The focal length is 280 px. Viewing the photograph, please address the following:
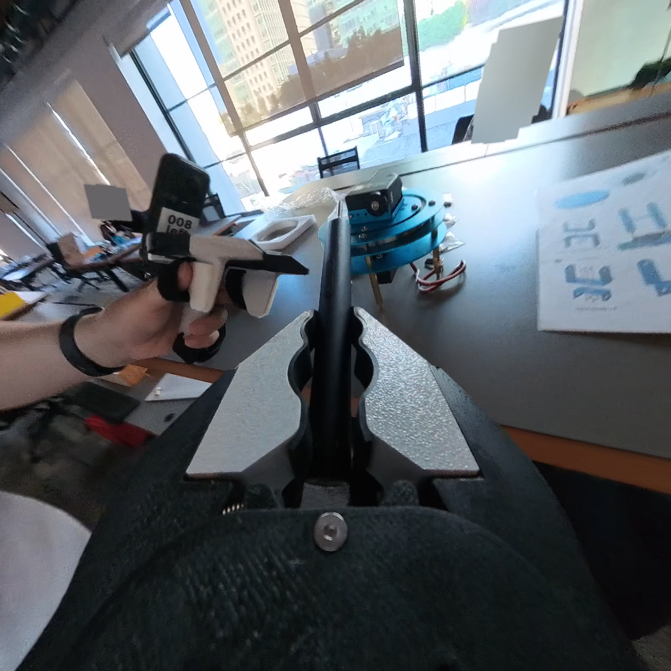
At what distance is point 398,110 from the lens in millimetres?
3083

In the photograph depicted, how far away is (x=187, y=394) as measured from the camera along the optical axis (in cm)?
103.5

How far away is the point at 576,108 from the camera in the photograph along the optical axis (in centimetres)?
214.7

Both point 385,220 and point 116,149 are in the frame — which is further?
point 116,149

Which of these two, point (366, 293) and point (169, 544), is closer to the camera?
point (169, 544)

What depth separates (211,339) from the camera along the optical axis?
11.16 inches

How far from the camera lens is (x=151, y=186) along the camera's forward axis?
4.740 meters

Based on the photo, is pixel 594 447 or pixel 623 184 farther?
pixel 623 184

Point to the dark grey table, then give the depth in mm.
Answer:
(508,345), 204 mm

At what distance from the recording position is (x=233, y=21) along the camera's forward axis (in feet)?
10.132

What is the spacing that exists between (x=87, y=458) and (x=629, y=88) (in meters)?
4.623

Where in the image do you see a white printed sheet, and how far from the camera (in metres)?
(610, 247), 0.243 metres

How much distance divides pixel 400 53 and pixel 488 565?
155.79 inches

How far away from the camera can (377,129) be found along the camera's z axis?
3288 mm

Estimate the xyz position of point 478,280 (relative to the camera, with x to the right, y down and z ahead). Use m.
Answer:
(0.138, -0.053, 0.272)

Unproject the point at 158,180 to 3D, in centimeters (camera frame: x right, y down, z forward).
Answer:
(-16.7, -14.6, 26.6)

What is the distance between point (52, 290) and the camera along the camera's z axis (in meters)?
4.642

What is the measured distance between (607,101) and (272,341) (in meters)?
3.236

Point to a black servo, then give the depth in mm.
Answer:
(377,199), 236 mm

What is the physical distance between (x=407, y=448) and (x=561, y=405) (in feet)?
0.483

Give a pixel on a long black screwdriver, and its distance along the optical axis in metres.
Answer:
(334, 272), 0.151 metres

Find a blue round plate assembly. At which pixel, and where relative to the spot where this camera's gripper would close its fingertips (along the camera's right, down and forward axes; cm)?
(399,236), offset (5.6, -7.1, 8.4)
